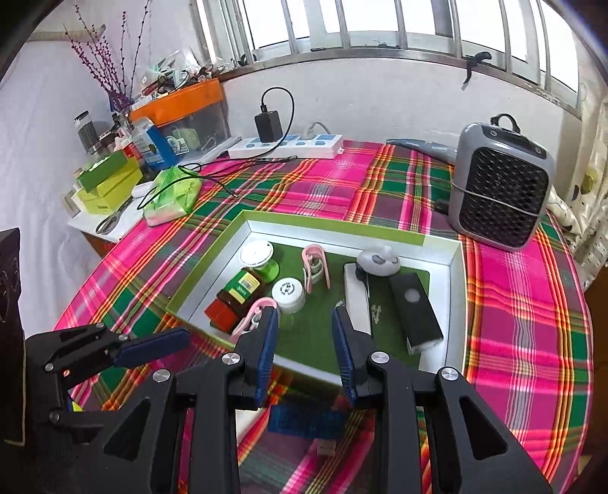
### So how far is the spot at pixel [450, 345] from the spot at pixel [238, 105]? Measure in mm. A rough figure will do. Number only.
760

### Of the spot at pixel [152, 222] and the spot at pixel [238, 105], which has the smaller depth?
spot at pixel [152, 222]

### Can you tell if the spot at pixel [285, 76] is more than 800 mm away from the camera? Return a boolean.
false

### The spot at pixel [125, 195] — depth? Measure in mm. A rough figure will do. Number only.
480

### Which is closer to where the photo was taken from, the spot at pixel [450, 345] or the spot at pixel [257, 359]?
spot at pixel [257, 359]

### depth from camera for the spot at pixel [469, 126]
Measure in mm. A rough figure will do. Number only.
161

